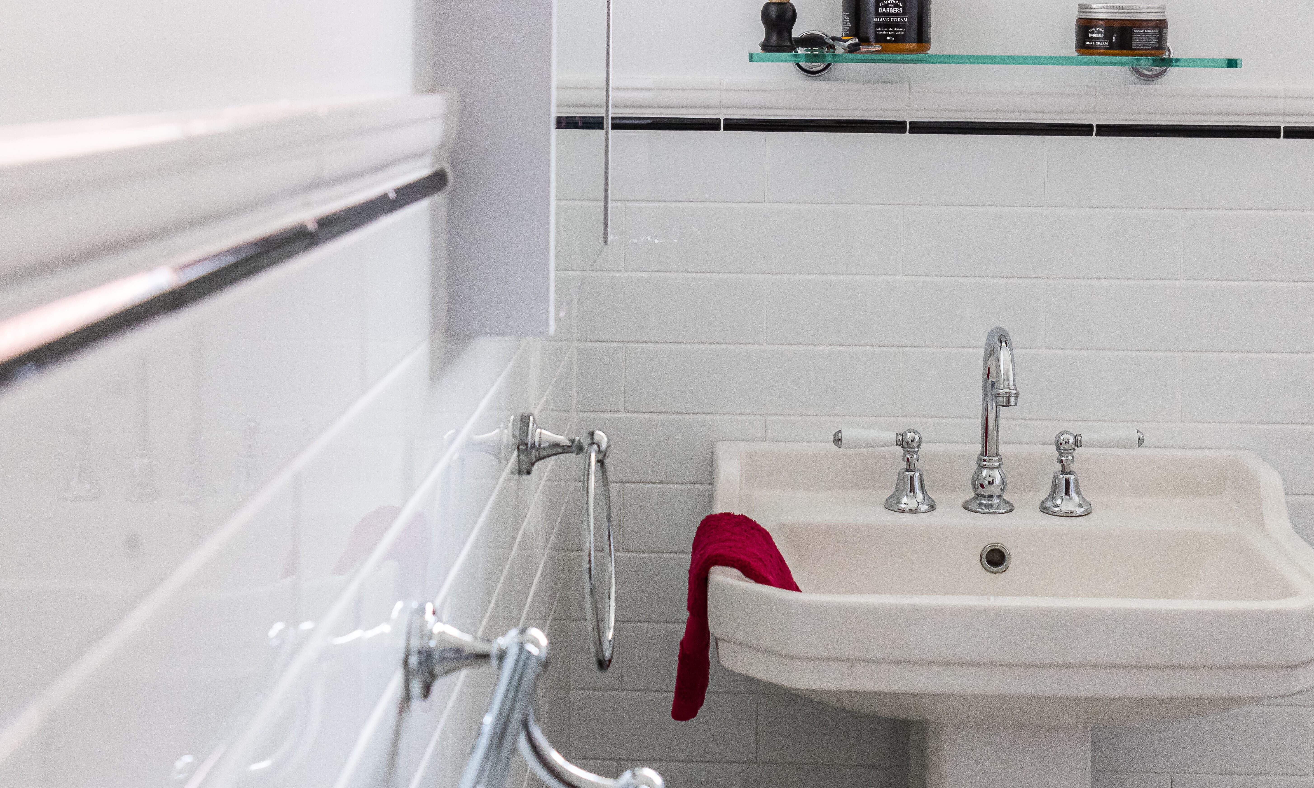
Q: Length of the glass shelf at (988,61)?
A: About 0.49m.
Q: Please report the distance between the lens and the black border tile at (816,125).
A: About 1.93m.
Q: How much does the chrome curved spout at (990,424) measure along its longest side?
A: About 0.19m.
